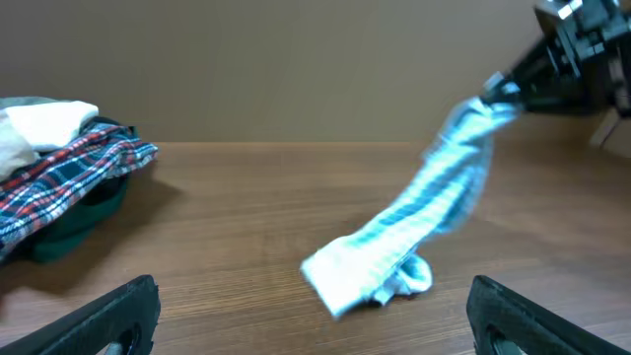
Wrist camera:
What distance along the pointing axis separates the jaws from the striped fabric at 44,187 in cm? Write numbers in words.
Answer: nineteen centimetres
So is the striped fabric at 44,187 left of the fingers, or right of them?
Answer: left
